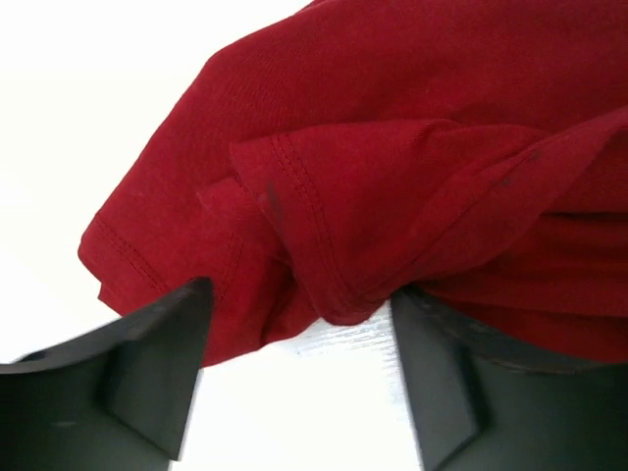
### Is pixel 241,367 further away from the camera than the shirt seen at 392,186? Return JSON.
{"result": true}

